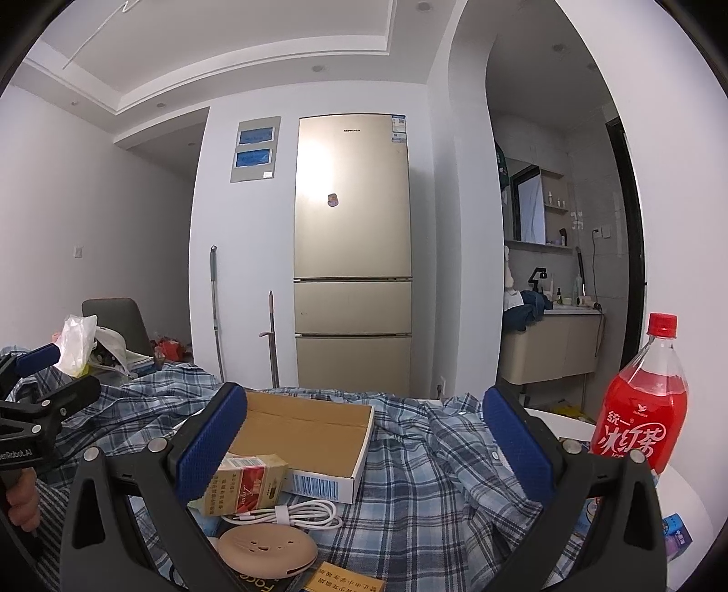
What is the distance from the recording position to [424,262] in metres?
1.733

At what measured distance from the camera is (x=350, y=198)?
118.6 cm

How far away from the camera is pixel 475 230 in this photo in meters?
1.276

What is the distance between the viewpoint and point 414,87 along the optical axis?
5.300ft

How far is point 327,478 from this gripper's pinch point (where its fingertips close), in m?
0.179

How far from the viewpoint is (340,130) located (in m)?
1.155

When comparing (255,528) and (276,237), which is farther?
(276,237)

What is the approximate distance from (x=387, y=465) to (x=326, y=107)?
2.098 meters

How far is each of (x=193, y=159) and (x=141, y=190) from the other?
738 millimetres

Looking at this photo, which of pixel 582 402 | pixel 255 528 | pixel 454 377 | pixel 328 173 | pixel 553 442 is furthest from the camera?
pixel 582 402

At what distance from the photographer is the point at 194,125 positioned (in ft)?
6.091

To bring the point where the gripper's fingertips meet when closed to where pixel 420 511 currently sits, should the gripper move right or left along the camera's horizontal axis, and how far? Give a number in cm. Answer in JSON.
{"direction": "right", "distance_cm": 5.7}

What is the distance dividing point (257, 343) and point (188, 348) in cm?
191.9

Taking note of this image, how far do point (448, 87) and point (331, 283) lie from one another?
131.3cm

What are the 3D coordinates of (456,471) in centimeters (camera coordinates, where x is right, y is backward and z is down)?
(10.0, -24.8, 17.8)

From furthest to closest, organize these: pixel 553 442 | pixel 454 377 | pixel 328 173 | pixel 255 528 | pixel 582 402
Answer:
pixel 582 402 → pixel 454 377 → pixel 328 173 → pixel 255 528 → pixel 553 442

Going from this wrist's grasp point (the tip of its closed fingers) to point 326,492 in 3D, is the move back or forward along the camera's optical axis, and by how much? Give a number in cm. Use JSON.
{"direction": "forward", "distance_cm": 11.2}

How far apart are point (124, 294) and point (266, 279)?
194.0 centimetres

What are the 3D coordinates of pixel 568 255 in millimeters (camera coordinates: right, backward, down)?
(1563, -1692, -372)

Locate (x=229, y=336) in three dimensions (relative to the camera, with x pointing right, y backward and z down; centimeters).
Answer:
(-91.6, -175.7, 22.4)

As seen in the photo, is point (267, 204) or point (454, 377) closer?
point (454, 377)

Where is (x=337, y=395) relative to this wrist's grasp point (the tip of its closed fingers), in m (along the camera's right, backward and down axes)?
(-0.048, -0.361, 0.131)

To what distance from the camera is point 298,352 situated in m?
1.248

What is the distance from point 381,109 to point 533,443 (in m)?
2.122

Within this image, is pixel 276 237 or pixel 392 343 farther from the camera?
pixel 276 237

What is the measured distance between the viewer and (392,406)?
0.446 metres

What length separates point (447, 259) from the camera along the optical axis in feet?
4.963
